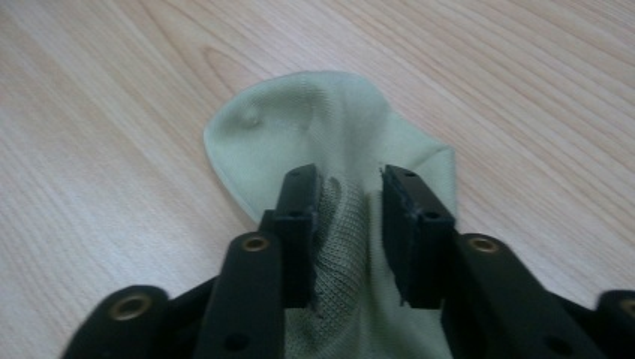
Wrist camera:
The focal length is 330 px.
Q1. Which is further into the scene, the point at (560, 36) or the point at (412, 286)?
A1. point at (560, 36)

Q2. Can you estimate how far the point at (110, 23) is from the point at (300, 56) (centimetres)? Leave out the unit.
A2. 8.3

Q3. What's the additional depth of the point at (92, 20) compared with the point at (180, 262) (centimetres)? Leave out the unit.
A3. 3.1

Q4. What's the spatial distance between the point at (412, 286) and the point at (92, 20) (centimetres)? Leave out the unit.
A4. 16.2

